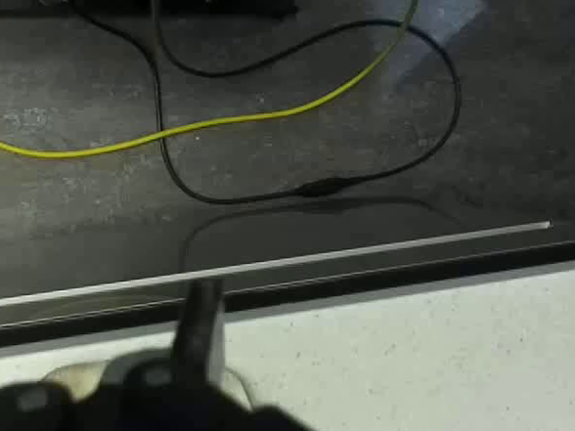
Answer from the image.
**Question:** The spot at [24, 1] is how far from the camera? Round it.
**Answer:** 114 centimetres

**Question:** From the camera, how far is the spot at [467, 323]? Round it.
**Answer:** 44 centimetres

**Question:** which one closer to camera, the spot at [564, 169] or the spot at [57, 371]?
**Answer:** the spot at [57, 371]

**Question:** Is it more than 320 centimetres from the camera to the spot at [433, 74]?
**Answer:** nope

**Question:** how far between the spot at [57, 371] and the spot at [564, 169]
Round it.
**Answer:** 121 centimetres

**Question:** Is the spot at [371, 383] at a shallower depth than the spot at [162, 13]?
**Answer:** yep

